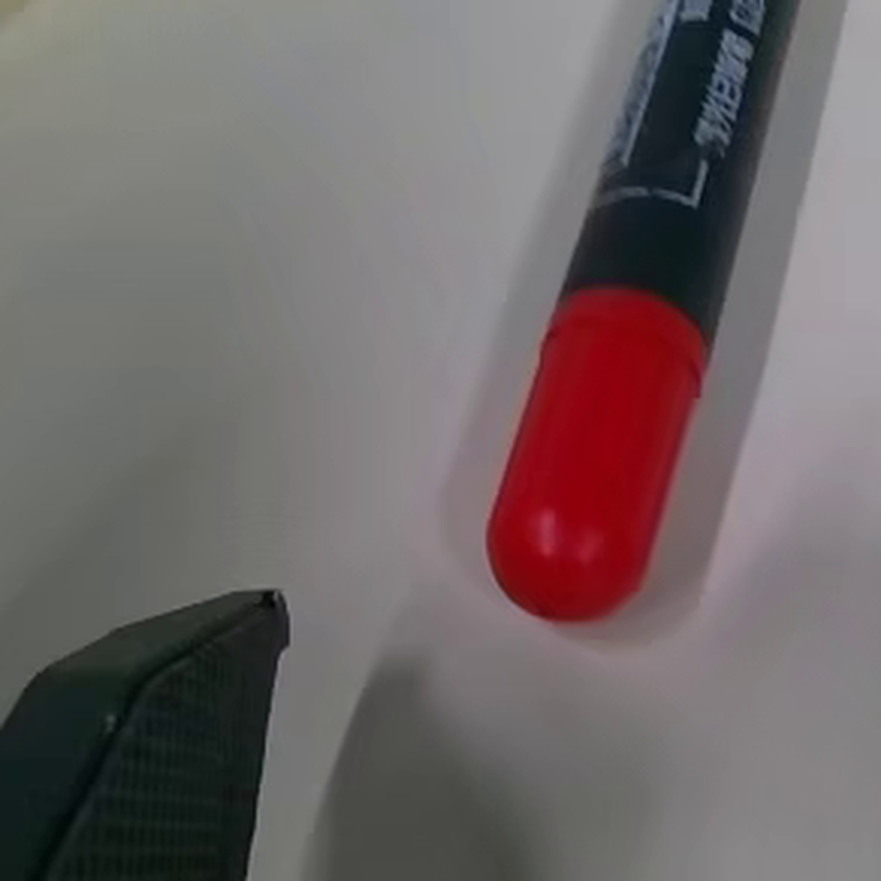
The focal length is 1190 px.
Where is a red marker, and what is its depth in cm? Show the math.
Pixel: (626, 348)
Edge pixels: (591, 204), (735, 247)
Size in the image = sqrt((735 - 591)^2 + (247 - 204)^2) = 150 px
Real size: about 1.6 cm
Distance from the camera = focal length * real size / size in the image = 1190 * 1.6 / 150 = 12.7 cm
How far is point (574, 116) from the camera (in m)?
0.158
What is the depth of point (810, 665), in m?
0.122
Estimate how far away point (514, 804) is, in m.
0.113
